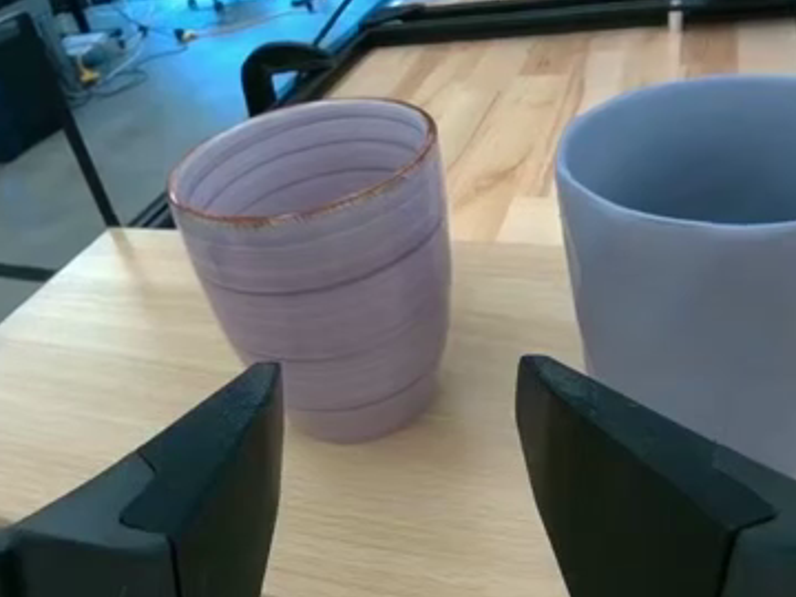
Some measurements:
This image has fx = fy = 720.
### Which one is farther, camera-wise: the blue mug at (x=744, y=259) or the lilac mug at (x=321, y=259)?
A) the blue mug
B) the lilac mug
B) the lilac mug

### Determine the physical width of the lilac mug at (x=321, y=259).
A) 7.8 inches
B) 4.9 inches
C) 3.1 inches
C) 3.1 inches

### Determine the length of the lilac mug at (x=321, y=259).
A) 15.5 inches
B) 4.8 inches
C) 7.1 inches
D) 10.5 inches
B) 4.8 inches

